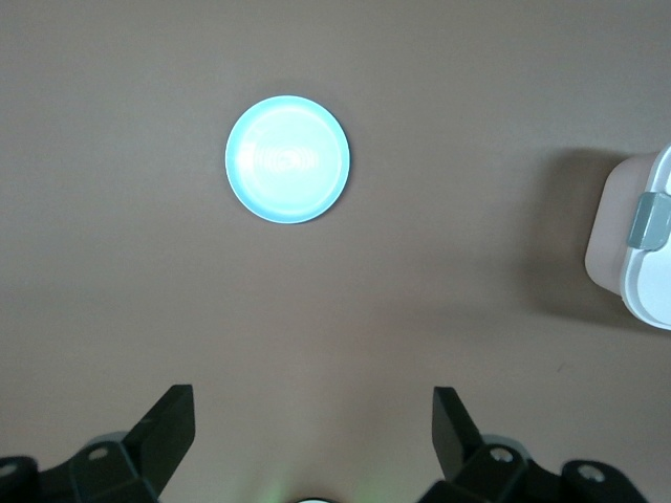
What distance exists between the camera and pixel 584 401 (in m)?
0.651

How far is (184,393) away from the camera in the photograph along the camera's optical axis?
14.3 centimetres

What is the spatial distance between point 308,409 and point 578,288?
471 millimetres

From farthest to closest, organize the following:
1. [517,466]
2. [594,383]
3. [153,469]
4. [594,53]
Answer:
[594,383]
[594,53]
[153,469]
[517,466]

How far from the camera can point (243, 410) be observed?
682mm

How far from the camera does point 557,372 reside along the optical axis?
64.6 centimetres

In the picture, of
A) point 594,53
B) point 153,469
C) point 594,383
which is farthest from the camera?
point 594,383

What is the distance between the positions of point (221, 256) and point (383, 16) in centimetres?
43.1

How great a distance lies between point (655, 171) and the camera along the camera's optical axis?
1.493ft

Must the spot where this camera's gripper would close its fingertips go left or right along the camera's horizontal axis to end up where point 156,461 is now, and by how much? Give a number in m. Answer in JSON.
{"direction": "left", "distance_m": 0.045}

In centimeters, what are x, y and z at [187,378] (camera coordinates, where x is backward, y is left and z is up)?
(-67.8, 25.4, -20.6)

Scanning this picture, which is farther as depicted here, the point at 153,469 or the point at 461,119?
the point at 461,119

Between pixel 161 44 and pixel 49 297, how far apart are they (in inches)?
17.55

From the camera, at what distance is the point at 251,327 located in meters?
0.659

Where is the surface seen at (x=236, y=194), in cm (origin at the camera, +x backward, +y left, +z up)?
(-60.9, 15.4, 9.2)

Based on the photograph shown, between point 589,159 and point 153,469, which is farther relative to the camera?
point 589,159

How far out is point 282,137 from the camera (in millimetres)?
605

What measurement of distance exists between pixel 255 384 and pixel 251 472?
0.538 feet

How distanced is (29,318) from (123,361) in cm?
17.2

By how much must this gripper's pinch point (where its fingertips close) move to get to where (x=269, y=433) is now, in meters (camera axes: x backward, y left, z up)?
(-0.521, 0.106, -0.238)

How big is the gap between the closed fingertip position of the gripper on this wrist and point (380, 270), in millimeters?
479

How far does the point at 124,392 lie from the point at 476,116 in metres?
0.723

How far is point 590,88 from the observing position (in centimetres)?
58.0

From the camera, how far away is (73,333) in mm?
676

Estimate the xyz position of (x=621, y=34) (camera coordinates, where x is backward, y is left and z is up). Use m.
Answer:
(-0.567, -0.397, 0.312)

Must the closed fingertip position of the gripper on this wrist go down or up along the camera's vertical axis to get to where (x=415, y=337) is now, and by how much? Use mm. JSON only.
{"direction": "down", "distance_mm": 69}
